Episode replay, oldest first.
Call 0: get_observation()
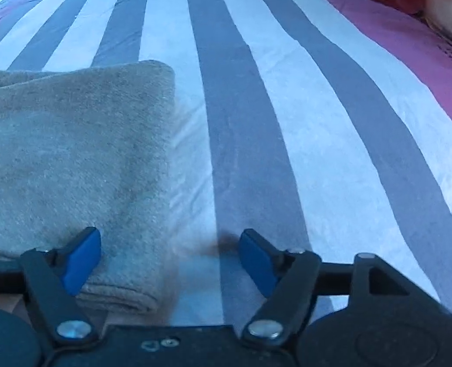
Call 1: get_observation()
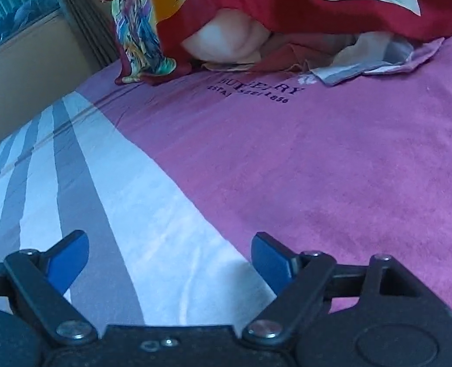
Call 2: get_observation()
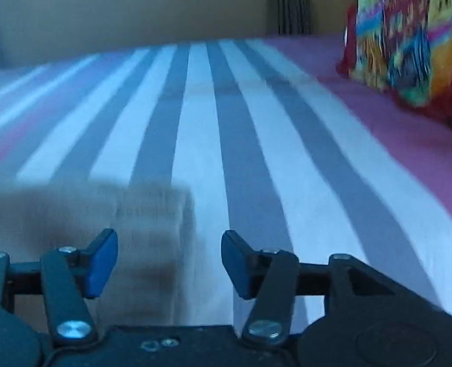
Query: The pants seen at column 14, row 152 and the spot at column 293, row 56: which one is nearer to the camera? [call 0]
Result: From the camera's viewpoint, the closer of the pants seen at column 14, row 152 and the spot at column 293, row 56 is the pants seen at column 14, row 152.
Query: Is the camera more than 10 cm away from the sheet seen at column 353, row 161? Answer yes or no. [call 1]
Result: yes
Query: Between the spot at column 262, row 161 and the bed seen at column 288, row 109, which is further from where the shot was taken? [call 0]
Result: Given the bed seen at column 288, row 109 and the spot at column 262, row 161, the farther one from the lens is the bed seen at column 288, row 109.
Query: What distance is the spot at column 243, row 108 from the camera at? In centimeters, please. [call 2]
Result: The spot at column 243, row 108 is at a depth of 50.3 cm.
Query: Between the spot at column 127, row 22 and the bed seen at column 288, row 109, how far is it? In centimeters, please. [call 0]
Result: From the bed seen at column 288, row 109 to the spot at column 127, row 22 it is 24.1 cm.
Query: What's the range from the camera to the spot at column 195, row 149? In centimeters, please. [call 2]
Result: The z-distance from the camera to the spot at column 195, row 149 is 39.7 cm.
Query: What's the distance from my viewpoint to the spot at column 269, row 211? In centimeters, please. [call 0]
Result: The camera sees the spot at column 269, row 211 at a depth of 17.1 cm.
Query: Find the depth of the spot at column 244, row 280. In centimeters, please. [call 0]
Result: In camera coordinates, the spot at column 244, row 280 has a depth of 14.7 cm.
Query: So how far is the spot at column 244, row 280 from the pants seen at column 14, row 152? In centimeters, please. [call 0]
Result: The distance separating the spot at column 244, row 280 and the pants seen at column 14, row 152 is roughly 14.4 cm.
